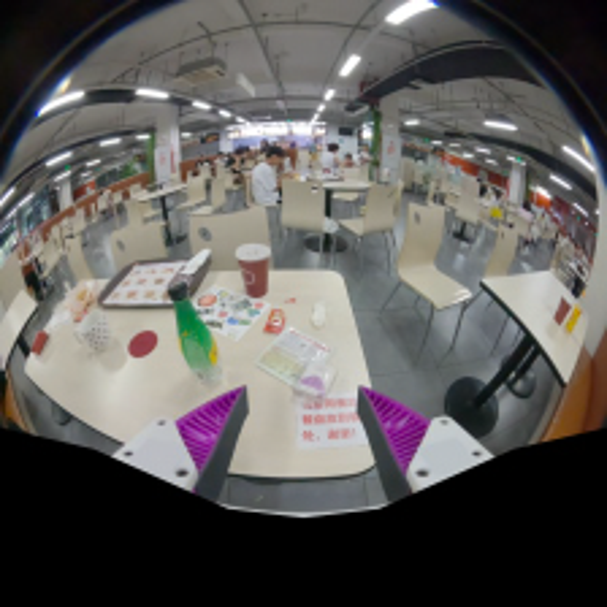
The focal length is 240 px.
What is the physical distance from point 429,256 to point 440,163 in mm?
7056

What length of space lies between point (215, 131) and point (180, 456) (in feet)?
27.324

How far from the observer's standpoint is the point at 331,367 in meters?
0.421

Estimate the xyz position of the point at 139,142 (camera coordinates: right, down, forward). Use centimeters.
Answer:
(-512.0, -494.8, 449.5)

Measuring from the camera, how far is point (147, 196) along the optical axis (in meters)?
2.290

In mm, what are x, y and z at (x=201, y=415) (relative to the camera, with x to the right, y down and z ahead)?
(-52, 58, 102)

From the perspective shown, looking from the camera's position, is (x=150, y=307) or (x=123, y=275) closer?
(x=150, y=307)

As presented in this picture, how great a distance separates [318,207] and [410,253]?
2.654 ft

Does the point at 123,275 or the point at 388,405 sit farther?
the point at 123,275

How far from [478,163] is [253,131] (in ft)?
25.125

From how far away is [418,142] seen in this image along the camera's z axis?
572.4 centimetres

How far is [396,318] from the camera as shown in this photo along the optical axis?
5.764 feet

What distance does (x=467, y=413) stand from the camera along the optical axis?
991mm

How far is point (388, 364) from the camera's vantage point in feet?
4.598

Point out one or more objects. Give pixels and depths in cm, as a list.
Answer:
- green bottle (196, 331): 33.3 cm
- reddish-brown cup (253, 269): 57.2 cm
- flat tray-like board (150, 280): 68.7 cm
- grey floor (462, 353): 143.0 cm
- small red disc (142, 342): 47.7 cm
- round pale table (150, 407): 34.7 cm

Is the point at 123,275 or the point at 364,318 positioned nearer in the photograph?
the point at 123,275

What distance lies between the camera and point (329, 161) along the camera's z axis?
11.972 ft

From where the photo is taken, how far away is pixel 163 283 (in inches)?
26.48
